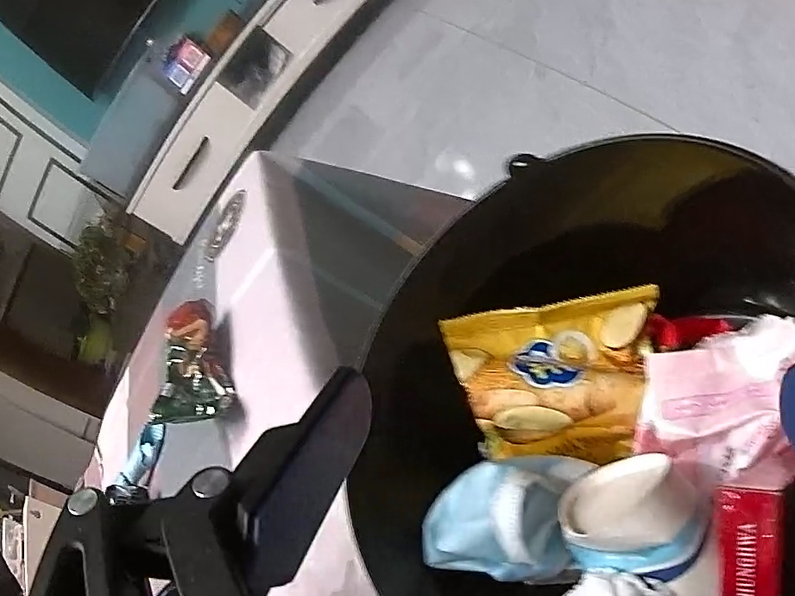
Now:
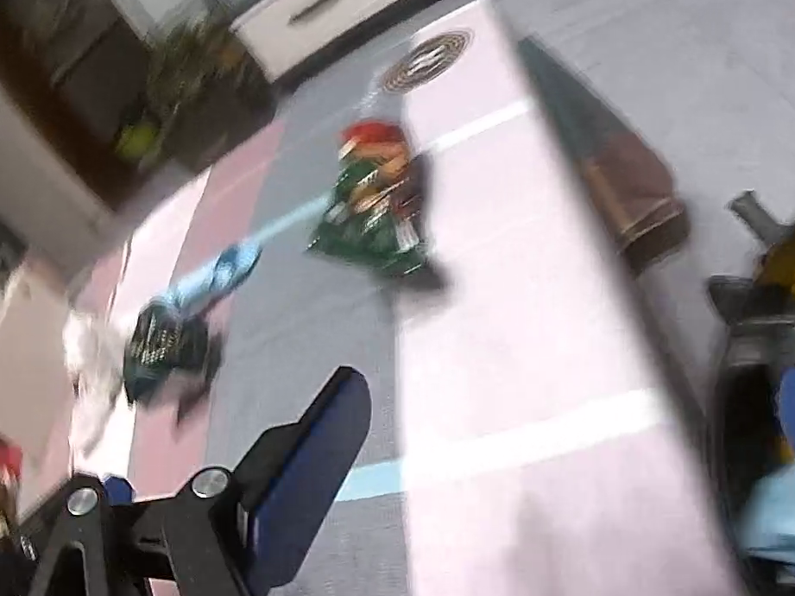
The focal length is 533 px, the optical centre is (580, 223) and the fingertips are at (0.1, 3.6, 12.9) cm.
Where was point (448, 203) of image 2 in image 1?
[240, 348]
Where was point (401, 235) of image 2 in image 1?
[217, 386]
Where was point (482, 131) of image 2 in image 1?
[252, 282]
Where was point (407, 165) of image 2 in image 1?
[210, 331]
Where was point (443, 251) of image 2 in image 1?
[241, 389]
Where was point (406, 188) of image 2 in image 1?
[210, 351]
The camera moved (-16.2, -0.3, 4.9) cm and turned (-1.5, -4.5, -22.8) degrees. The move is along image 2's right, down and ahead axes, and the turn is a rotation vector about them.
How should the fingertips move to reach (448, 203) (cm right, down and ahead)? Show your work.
Same point in image 1: (240, 348)
Lens distortion: too large to triangulate
Estimated depth ~ 29.6 cm
Right of the camera ~ -7.5 cm
Down from the camera ~ -1.2 cm
Offset = (right, down, depth) - fingertips = (-7.5, -1.2, 29.6) - (0.1, 3.6, 12.9) = (-7.6, -4.8, 16.7) cm
Is that point where the fingertips would close? no
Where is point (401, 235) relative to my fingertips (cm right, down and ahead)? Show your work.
Same point in image 1: (217, 386)
Lens distortion: too large to triangulate
Estimated depth ~ 26.4 cm
Right of the camera ~ -9.3 cm
Down from the camera ~ 0.6 cm
Offset = (right, down, depth) - fingertips = (-9.3, 0.6, 26.4) - (0.1, 3.6, 12.9) = (-9.4, -3.0, 13.5) cm
Is that point where the fingertips would close? no
